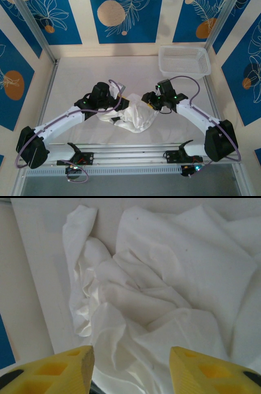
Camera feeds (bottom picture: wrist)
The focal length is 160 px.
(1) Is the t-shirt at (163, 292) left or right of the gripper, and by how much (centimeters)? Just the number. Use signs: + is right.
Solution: 3.4
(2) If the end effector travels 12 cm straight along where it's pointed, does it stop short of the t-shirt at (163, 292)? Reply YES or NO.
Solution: NO
